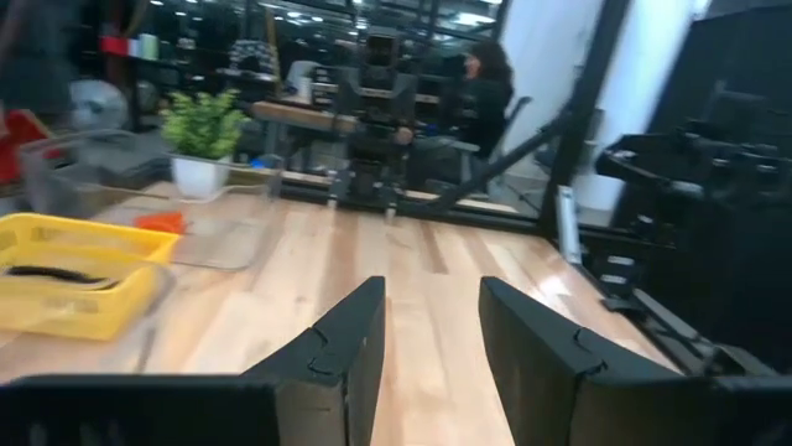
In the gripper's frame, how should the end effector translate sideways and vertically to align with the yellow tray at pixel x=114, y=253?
left by 29.5 centimeters / down by 10.4 centimeters
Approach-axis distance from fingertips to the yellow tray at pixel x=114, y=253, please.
26.6 centimeters
